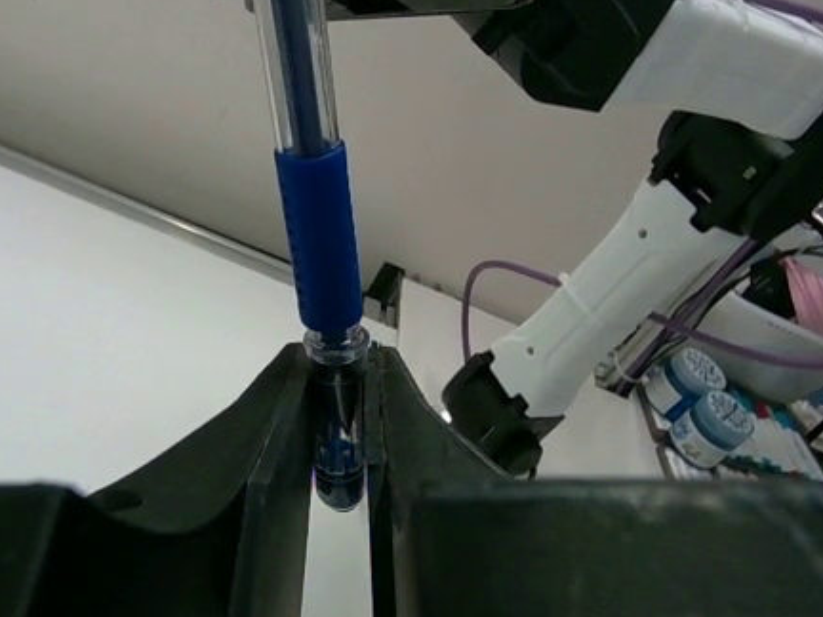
The span of the blue grip from edge to edge is 0.010 metres.
Seen from the camera, the blue grip lies at a depth of 0.107 metres.
